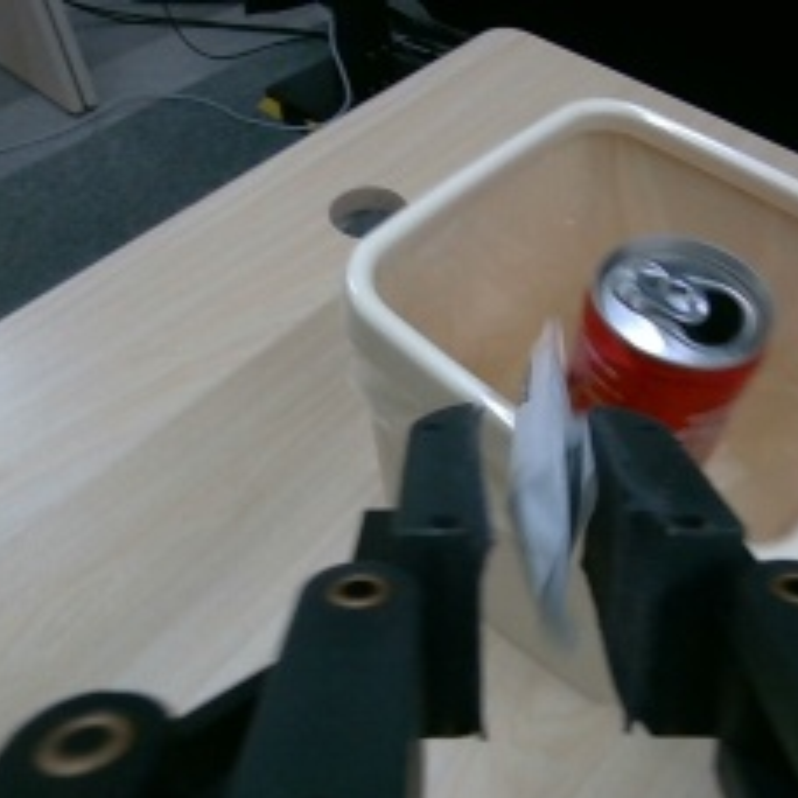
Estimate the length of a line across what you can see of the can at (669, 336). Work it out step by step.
Physical size ≈ 5.1 cm
Edges: (585, 301), (749, 371)
Apparent size = sqrt((749 - 585)^2 + (371 - 301)^2) = 178 px
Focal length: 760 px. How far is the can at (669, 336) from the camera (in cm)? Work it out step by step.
Distance from the camera = focal length * physical size / apparent size = 760 * 5.1 / 178 = 21.8 cm
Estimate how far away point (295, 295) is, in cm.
42.6
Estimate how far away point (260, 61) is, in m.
1.697
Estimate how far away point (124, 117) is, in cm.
155.3
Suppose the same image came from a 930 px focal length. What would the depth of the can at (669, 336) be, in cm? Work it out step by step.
Distance from the camera = focal length * physical size / apparent size = 930 * 5.1 / 178 = 26.6 cm
